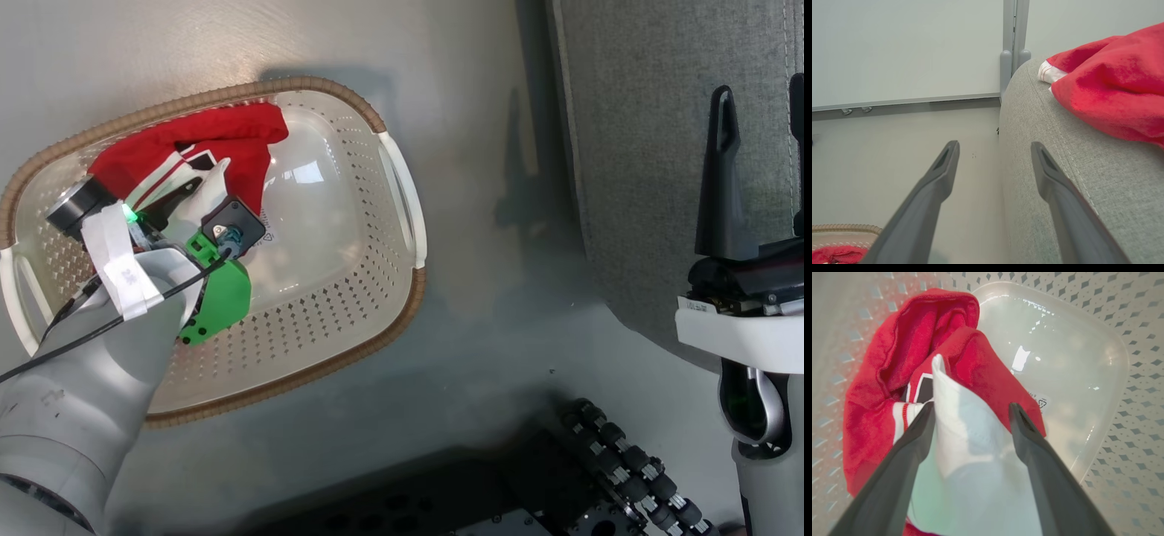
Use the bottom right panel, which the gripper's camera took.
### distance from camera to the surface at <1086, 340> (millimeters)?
Roughly 194 millimeters from the viewpoint.

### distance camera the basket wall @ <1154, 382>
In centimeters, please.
About 16.9 centimeters.

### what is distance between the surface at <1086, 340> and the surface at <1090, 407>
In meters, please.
approx 0.071 meters

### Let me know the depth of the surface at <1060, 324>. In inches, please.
The camera is 7.5 inches from the surface at <1060, 324>.

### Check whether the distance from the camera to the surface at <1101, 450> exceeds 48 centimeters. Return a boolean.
False

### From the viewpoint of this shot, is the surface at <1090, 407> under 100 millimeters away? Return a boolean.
False

